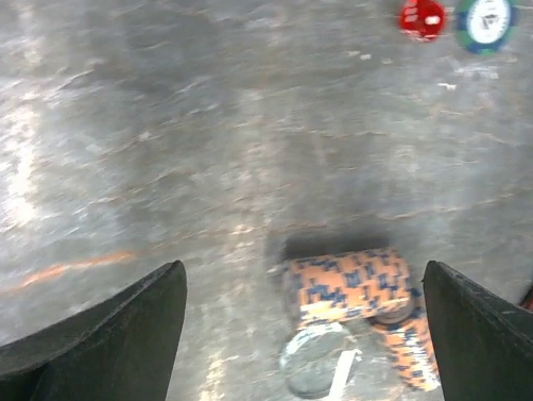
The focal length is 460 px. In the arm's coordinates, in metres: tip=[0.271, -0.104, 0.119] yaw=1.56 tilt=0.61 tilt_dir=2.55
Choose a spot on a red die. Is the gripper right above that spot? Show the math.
Red die: at (420, 21)
Where the gripper would land: (231, 178)
Offset right in the picture: about 0.100 m
Offset up in the picture: about 0.077 m
Picture right, in the arm's axes = (cos(yaw), sin(yaw)) = (cos(1.56), sin(1.56)) = (0.011, 1.000)
Picture up, in the arm's axes = (-sin(yaw), cos(yaw)) = (-1.000, 0.011)
Move = offset right * picture right + offset up * picture up = 0.100 * (0.011, 1.000) + 0.077 * (-1.000, 0.011) = (-0.076, 0.101) m
New position = tip + move = (0.271, -0.104) + (-0.076, 0.101) = (0.195, -0.003) m
Distance to move = sqrt((-0.076)^2 + 0.101^2) = 0.126 m
Lined up (within 0.02 m)? 0.126 >= 0.02, so no
